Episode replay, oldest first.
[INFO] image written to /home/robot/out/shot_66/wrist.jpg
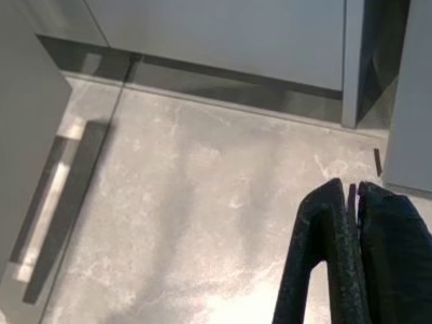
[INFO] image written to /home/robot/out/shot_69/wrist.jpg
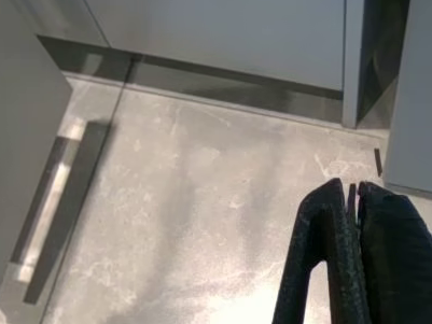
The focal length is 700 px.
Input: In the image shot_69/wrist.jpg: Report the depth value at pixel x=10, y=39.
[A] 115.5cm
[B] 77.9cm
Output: [B]
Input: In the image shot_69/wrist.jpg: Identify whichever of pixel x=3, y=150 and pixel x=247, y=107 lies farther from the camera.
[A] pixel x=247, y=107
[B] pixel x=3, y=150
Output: [A]
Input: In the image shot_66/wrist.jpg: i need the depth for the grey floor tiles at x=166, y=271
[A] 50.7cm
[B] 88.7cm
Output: [B]
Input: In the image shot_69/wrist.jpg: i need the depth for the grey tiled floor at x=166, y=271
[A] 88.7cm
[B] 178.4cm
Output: [A]
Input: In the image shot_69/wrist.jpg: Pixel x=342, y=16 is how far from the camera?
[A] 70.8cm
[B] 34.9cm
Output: [A]
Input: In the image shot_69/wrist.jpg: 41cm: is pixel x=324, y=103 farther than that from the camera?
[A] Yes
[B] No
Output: [A]
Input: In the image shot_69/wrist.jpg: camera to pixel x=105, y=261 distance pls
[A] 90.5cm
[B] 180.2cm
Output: [A]
